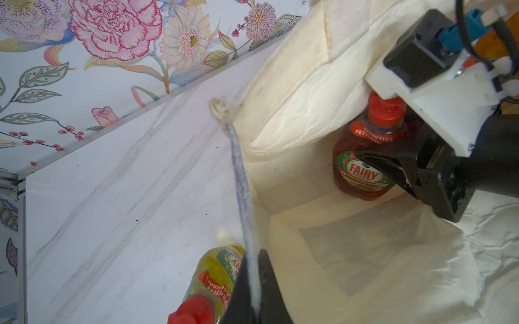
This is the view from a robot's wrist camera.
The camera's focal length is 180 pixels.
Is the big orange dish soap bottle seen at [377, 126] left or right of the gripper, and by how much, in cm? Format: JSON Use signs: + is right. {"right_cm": 12}
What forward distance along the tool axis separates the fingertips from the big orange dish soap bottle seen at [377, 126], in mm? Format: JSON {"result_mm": 107}
